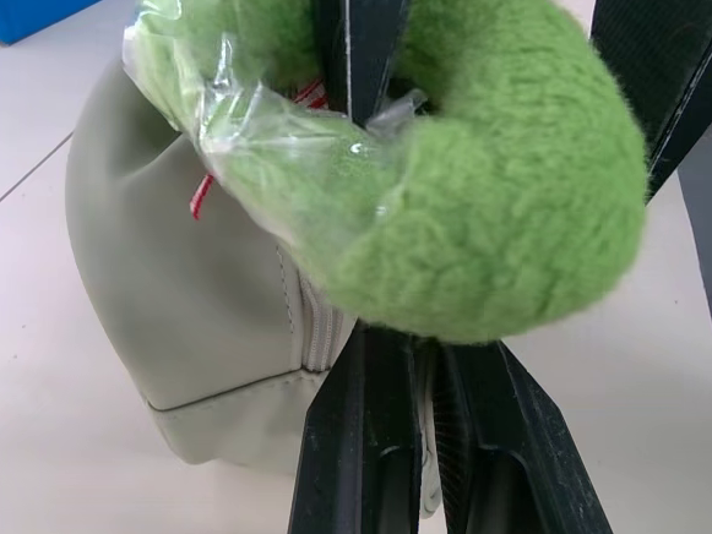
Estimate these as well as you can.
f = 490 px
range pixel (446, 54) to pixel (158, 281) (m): 0.076
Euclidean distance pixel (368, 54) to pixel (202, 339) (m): 0.074
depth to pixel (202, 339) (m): 0.111
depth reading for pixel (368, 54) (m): 0.064
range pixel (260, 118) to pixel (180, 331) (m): 0.063
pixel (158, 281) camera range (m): 0.106
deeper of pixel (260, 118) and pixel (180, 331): pixel (180, 331)
